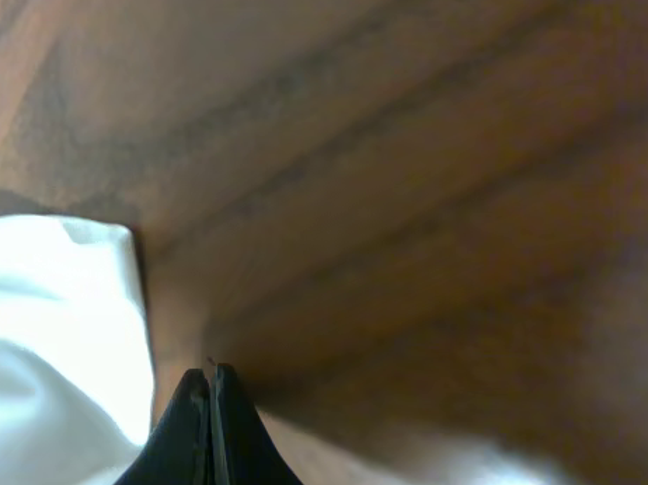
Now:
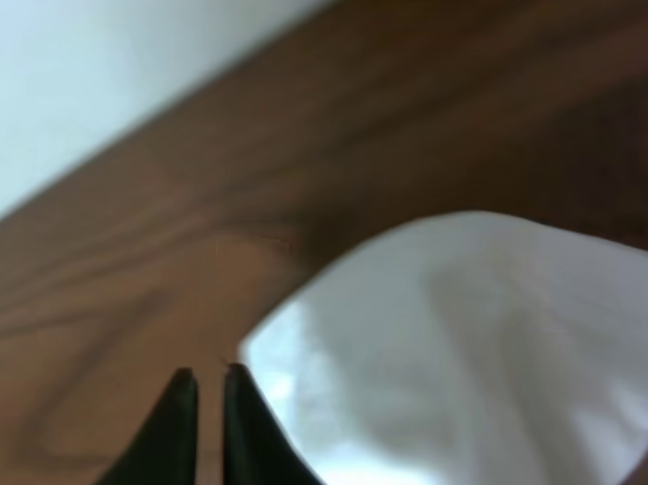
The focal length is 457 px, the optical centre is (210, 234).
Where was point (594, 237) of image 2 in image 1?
[79, 214]
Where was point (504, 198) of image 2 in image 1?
[25, 192]
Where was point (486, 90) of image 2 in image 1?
out of view
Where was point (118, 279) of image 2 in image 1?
out of view
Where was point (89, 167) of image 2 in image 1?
out of view
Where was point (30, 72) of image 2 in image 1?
out of view
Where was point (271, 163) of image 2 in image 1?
out of view
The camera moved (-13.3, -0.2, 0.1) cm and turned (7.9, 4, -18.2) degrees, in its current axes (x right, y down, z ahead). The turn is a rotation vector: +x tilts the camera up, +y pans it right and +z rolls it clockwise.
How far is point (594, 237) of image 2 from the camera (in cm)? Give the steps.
In image 1: (79, 214)
Lens distortion: small
Corrected for the turn = (79, 214) rotated by (-7.9, -4, 18.2) degrees = (48, 230)
Shift in x = 48 − 594 = -546 px
Pixels from centre = 48 − 210 = -162 px
Depth = (focal length × move right − pixels from centre × move ahead) ÷ shift = (457 × (-13.3) − (-162) × 0.1) ÷ (-546) = (-6078.1 − (-16.2)) ÷ (-546) = -6061.9 ÷ (-546) = 11.1 cm
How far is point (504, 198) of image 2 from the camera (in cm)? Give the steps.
In image 1: (25, 192)
Lens distortion: small
Corrected for the turn = (25, 192) rotated by (-7.9, -4, 18.2) degrees = (3, 192)
Shift in x = 3 − 504 = -501 px
Pixels from centre = 3 − 210 = -207 px
Depth = (focal length × move right − pixels from centre × move ahead) ÷ shift = (457 × (-13.3) − (-207) × 0.1) ÷ (-501) = (-6078.1 − (-20.7)) ÷ (-501) = -6057.4 ÷ (-501) = 12.1 cm
